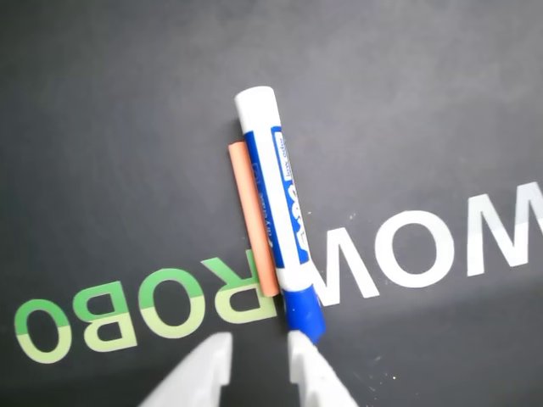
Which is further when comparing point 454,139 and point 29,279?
point 29,279

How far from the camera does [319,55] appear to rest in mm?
148

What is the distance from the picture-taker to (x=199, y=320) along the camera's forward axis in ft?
0.54

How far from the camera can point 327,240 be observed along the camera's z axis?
15.5 centimetres

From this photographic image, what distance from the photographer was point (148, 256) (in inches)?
6.50

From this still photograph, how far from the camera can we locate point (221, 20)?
151 millimetres

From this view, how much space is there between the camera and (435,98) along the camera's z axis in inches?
5.67

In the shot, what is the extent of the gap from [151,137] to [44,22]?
88 millimetres

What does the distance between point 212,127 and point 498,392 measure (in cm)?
20.7

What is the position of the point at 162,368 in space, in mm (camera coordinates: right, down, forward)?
(-62, 92, 170)

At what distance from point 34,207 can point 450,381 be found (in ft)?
0.82

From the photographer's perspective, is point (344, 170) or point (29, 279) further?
point (29, 279)

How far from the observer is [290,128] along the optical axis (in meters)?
0.15

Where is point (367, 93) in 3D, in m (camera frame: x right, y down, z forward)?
(0.049, -0.057, 0.147)

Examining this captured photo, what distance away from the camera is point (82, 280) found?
0.17m

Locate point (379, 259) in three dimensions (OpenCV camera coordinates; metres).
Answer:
(0.057, 0.027, 0.153)

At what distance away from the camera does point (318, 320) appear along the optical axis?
138 mm

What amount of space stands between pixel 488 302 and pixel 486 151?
0.08 metres

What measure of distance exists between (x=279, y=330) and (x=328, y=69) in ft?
0.46

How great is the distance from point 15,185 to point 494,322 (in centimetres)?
27.2

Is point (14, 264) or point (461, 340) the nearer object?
point (461, 340)
